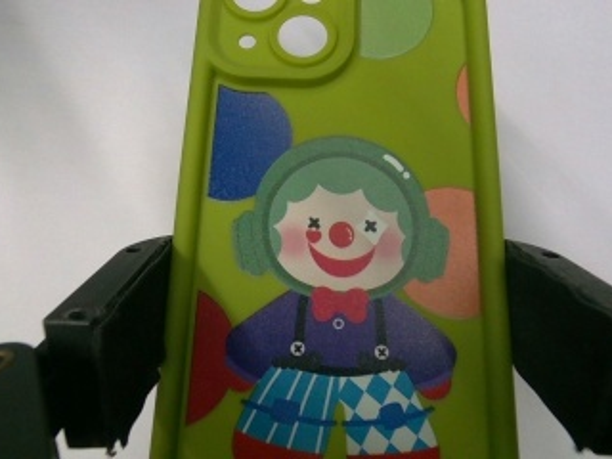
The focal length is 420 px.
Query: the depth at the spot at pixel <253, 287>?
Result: The spot at pixel <253, 287> sits about 8.2 centimeters away.
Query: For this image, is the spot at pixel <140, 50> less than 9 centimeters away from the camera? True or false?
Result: false
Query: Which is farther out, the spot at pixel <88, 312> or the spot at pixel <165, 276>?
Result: Looks like the spot at pixel <165, 276>.
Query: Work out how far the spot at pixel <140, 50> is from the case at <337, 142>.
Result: Approximately 13.4 centimeters.
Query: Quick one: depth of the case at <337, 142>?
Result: It's roughly 8.8 centimeters from the lens.
